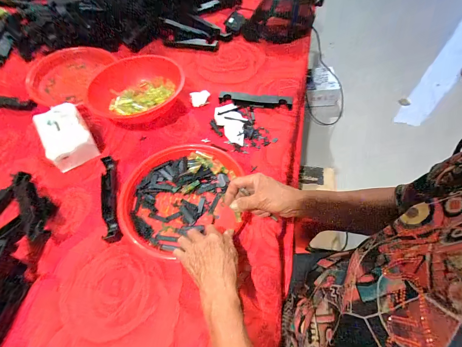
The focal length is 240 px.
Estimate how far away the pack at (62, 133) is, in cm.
56.4
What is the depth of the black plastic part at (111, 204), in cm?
48.7
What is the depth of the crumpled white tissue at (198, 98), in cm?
64.2
